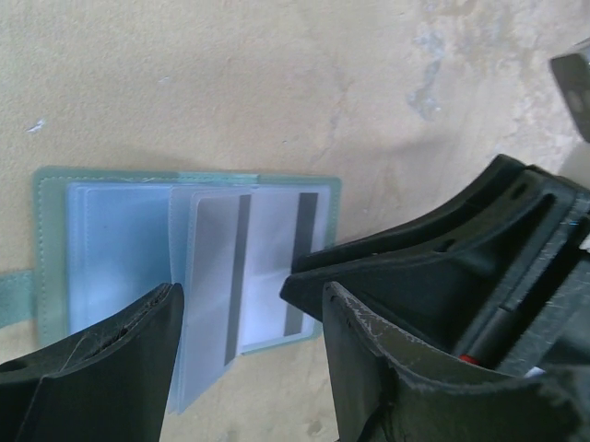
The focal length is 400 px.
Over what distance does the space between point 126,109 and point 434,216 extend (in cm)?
15.1

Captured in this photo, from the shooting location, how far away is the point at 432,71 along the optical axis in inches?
10.89

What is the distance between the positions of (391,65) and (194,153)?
0.468 feet

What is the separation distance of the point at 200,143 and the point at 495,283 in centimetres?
13.9

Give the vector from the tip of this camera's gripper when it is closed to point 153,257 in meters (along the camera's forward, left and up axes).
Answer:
(0.029, 0.048, 0.010)

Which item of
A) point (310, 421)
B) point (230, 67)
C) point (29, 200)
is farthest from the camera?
point (310, 421)

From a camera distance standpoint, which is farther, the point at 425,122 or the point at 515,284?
the point at 425,122

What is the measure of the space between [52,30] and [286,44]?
0.352 ft

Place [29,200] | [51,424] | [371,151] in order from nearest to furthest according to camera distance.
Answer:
[51,424] < [29,200] < [371,151]

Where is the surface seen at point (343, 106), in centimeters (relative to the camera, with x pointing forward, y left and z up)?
(23.5, -2.8, 6.7)

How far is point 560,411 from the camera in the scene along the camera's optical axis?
3.5 cm

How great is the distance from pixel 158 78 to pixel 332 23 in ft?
0.34

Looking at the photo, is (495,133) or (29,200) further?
(495,133)

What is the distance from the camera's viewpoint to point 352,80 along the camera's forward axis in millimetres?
235

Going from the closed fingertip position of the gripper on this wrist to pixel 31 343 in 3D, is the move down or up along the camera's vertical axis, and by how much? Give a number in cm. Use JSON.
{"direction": "down", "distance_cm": 2.5}

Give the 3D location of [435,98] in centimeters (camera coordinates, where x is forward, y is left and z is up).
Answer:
(28.5, -9.9, 8.6)

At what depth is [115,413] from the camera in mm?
80

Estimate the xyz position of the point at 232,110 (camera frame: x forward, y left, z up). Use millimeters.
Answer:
(193, 31, 54)

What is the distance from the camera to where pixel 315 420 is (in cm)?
28.1

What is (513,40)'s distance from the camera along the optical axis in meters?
0.33

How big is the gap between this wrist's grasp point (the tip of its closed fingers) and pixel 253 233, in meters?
0.06

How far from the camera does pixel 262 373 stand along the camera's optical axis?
241 mm

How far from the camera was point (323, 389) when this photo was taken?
0.913 ft

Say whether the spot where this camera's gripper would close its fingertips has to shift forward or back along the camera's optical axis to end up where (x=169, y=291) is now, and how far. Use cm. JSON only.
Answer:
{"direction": "back", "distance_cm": 2.1}

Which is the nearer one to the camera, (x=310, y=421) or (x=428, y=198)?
(x=310, y=421)

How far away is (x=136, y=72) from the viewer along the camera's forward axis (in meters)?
0.16

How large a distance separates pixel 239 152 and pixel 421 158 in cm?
14.9
